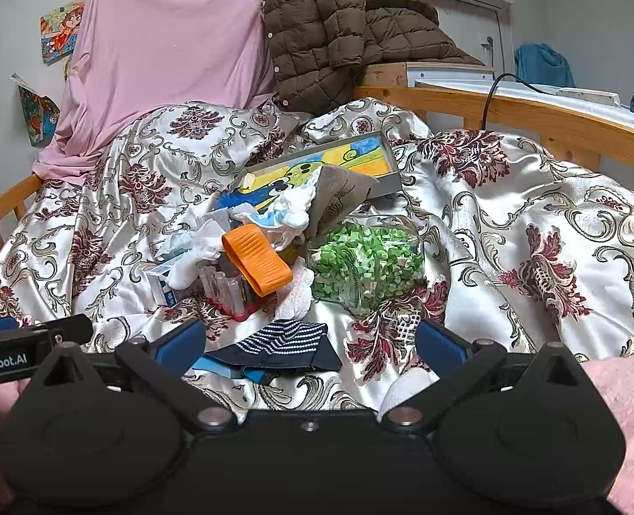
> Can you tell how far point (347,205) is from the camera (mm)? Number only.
462
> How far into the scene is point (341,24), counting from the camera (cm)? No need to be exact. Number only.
83
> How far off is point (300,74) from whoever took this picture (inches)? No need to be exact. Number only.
40
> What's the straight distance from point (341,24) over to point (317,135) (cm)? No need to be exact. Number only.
39
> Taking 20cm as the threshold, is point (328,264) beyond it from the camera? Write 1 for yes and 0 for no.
1
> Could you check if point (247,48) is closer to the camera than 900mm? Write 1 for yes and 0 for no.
0
